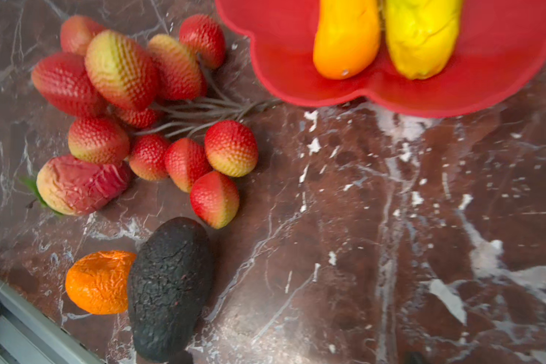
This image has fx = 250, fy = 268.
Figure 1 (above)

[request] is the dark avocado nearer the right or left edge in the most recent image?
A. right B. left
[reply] B. left
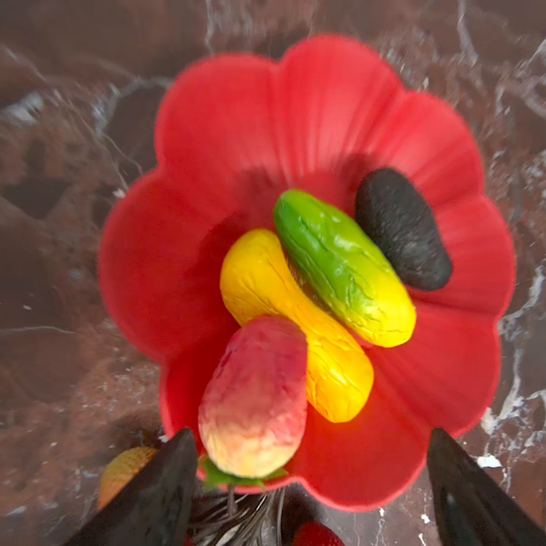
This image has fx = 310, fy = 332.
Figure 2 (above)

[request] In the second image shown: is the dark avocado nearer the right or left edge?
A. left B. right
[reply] B. right
